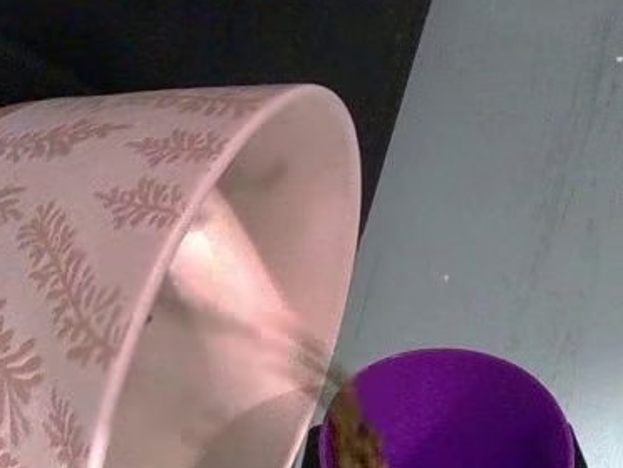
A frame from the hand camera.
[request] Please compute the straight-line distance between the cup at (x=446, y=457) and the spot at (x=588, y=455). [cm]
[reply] It comes to 66.3 centimetres.
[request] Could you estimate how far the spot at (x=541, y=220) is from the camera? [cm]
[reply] Around 77.0 centimetres.
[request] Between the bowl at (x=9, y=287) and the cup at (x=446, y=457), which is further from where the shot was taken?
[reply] The cup, I'd say.
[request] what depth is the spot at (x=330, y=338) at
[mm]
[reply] Roughly 231 millimetres.
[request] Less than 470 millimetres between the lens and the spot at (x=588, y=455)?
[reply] no
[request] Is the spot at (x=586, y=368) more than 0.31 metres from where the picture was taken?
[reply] yes
